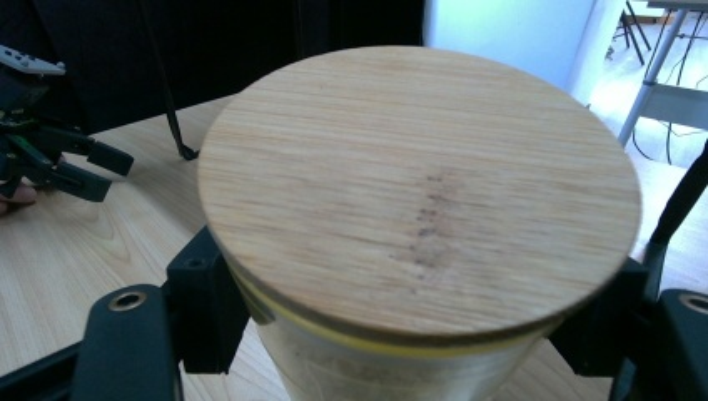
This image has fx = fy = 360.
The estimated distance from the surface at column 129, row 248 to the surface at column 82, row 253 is 4 cm.
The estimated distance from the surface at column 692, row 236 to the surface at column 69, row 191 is 55 cm.
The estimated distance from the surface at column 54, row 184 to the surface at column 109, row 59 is 102 cm.
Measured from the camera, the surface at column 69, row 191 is 31 cm away.
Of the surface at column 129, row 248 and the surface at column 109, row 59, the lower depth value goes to the surface at column 129, row 248.
